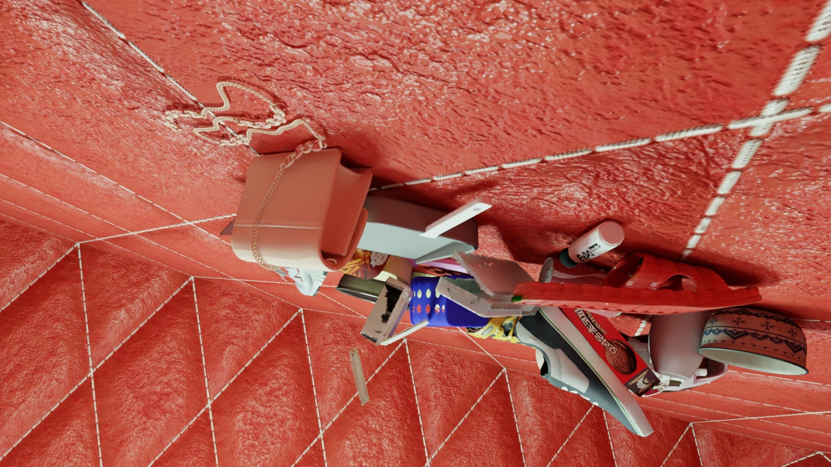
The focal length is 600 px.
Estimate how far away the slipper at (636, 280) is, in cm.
62.5
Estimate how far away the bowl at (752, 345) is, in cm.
71.2
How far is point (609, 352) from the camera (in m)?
0.767
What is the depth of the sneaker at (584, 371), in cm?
80.5
